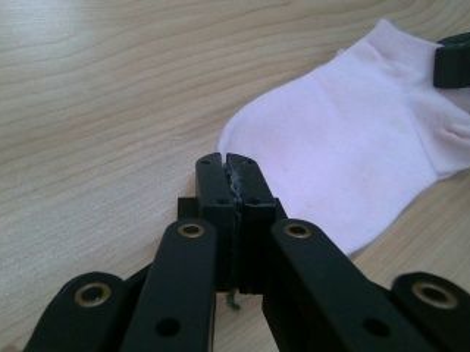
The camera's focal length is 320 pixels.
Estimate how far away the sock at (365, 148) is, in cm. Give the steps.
Actual span: about 8.5 cm
Opposite edges: (310, 72), (406, 205)
Span in pixels = sqrt((406 - 310)^2 + (205 - 72)^2) = 164 px
Distance = focal length * actual span / span in pixels = 320 * 8.5 / 164 = 16.6 cm
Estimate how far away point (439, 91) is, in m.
0.182
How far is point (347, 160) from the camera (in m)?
0.157
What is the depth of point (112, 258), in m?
0.111
